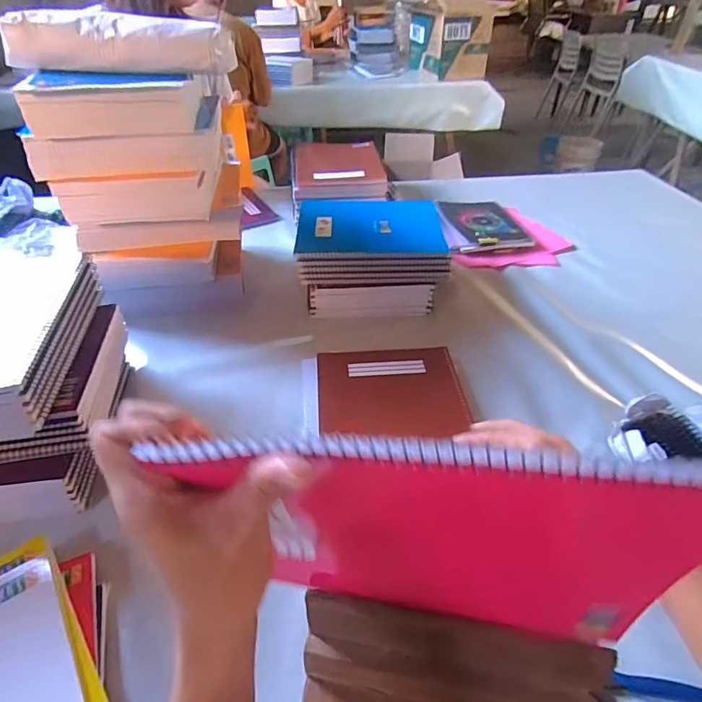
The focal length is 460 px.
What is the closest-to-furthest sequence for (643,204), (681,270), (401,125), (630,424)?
(630,424) < (681,270) < (643,204) < (401,125)

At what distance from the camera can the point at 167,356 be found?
73.0cm

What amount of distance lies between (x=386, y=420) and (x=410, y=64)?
233.8 cm

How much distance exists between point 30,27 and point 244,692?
763 mm

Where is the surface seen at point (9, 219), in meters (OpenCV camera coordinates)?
(-0.736, -0.284, 0.996)

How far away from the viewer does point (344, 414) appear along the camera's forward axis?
0.606 meters

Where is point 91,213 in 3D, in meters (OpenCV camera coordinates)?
(-0.391, -0.207, 0.696)

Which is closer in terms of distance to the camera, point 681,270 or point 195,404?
point 195,404

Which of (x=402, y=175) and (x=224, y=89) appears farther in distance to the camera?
(x=402, y=175)

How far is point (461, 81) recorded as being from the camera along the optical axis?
2189 mm

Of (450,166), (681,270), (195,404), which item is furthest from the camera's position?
(450,166)

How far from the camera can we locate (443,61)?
84.60 inches

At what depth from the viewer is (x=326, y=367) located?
667 millimetres

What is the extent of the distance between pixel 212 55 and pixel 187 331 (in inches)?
15.63

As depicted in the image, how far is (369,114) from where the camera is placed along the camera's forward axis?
2303mm

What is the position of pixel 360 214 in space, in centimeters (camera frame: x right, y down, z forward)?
(1.7, -24.4, 82.4)

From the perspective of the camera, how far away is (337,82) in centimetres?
220.5

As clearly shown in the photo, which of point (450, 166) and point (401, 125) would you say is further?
point (401, 125)

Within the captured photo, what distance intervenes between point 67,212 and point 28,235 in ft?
0.744

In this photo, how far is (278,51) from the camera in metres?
2.179

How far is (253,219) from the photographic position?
107.0 centimetres

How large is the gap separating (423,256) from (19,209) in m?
0.893

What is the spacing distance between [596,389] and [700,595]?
381 mm
